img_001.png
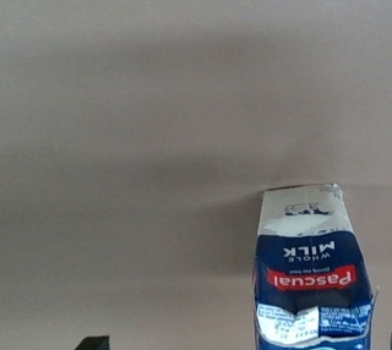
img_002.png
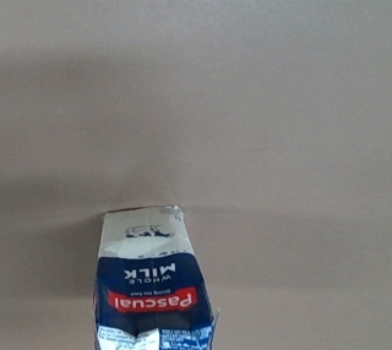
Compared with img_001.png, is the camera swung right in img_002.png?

yes

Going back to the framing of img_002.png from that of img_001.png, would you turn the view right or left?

right

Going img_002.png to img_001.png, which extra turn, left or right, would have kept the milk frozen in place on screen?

right

